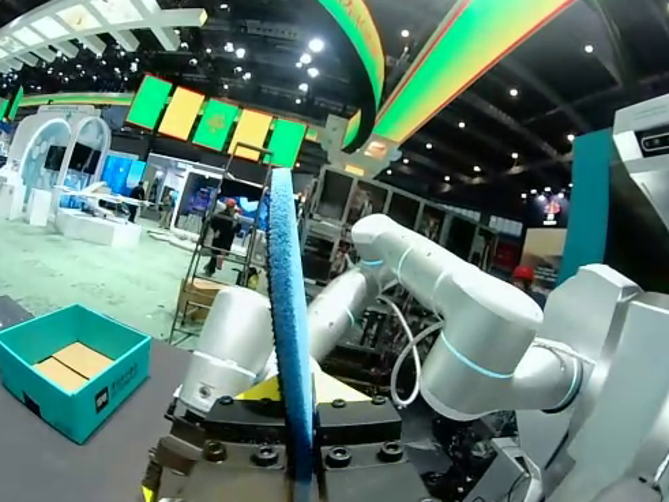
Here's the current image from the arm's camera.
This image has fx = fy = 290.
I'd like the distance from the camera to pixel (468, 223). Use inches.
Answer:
Approximately 96in.
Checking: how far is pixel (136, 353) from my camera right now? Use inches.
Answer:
Approximately 23in.
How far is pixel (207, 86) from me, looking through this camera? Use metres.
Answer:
Approximately 6.10m.
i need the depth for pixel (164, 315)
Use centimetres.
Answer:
Approximately 280cm.
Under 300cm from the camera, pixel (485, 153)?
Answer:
No.
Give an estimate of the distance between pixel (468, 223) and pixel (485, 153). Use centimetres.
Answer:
Approximately 499cm.
